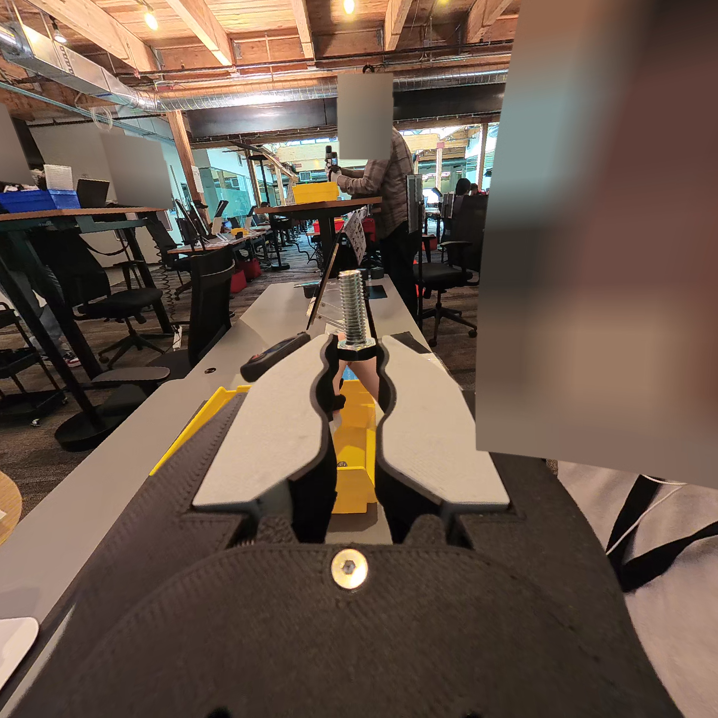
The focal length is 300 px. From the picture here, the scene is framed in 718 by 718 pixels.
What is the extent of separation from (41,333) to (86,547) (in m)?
1.693

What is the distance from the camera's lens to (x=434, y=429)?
0.081 meters

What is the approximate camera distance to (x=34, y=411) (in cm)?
186.1

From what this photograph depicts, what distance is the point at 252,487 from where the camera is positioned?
0.219 feet

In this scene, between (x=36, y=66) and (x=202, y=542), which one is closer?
(x=202, y=542)

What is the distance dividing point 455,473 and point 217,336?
4.970ft

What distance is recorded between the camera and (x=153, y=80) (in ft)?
15.289

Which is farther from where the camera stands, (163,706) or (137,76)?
(137,76)

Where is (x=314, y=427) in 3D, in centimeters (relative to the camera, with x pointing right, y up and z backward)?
(-1.2, -1.8, -8.2)

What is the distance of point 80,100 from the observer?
480.3 cm

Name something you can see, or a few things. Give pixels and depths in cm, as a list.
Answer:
- grey table (97, 485): 51.2 cm

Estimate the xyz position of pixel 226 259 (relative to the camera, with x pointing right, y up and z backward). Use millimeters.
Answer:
(-579, 435, -1316)

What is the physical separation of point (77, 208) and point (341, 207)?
64.05 inches

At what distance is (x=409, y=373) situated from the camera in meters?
0.102

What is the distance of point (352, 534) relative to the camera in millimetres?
405

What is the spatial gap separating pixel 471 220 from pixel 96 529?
266.6cm

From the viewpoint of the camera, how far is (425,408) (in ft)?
0.288

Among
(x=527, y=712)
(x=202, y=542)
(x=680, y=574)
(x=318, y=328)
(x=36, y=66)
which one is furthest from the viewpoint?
(x=36, y=66)
